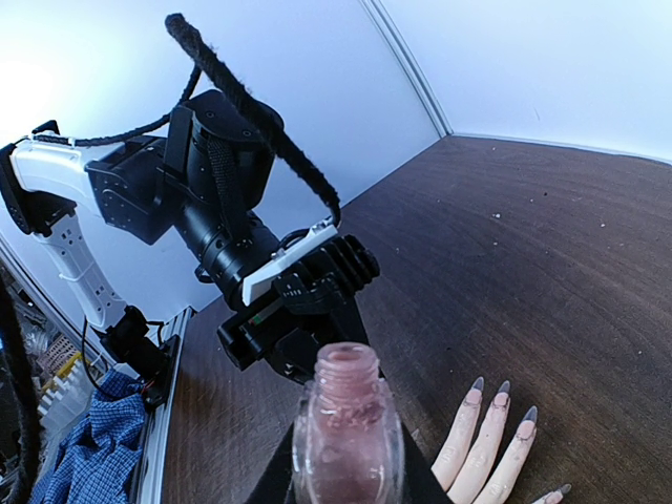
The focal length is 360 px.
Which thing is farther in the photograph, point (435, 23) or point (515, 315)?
point (435, 23)

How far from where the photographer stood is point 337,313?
21.2 centimetres

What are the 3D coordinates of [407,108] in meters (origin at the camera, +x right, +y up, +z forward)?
(0.153, 0.324, 0.767)

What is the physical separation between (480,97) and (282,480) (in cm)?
69.3

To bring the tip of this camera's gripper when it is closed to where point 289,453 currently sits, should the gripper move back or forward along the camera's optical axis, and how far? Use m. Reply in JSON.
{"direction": "back", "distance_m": 0.018}

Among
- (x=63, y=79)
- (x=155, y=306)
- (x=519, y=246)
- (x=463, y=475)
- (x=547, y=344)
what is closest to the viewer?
(x=463, y=475)

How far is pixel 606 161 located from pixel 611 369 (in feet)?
0.992

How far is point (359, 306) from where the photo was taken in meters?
0.423

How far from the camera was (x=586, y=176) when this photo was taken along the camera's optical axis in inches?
14.24

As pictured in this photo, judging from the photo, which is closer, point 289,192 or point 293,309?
point 293,309

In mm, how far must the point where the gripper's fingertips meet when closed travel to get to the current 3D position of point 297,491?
33

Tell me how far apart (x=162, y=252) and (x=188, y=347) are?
0.234 meters

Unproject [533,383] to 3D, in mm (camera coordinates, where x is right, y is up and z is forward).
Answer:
(140, -97, 221)

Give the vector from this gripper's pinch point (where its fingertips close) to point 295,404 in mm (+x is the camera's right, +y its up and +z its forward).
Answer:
(-49, -105, 251)

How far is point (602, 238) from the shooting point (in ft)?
0.918

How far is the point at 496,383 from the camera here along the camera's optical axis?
0.791 ft

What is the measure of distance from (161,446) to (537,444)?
0.448 meters

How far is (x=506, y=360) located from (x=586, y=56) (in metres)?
0.392

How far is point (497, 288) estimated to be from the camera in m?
0.319

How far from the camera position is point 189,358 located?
560 mm

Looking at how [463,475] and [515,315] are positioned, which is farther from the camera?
[515,315]

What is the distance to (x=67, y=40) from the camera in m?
0.483

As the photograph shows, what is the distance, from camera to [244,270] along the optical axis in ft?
0.724

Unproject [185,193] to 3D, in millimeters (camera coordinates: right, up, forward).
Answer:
(-109, 39, 233)

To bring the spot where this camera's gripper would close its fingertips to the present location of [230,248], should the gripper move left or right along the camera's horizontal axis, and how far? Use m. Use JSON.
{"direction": "left", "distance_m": 0.074}

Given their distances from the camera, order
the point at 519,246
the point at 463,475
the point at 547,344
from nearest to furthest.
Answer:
the point at 463,475 → the point at 547,344 → the point at 519,246

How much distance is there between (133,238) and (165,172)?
1.863 feet
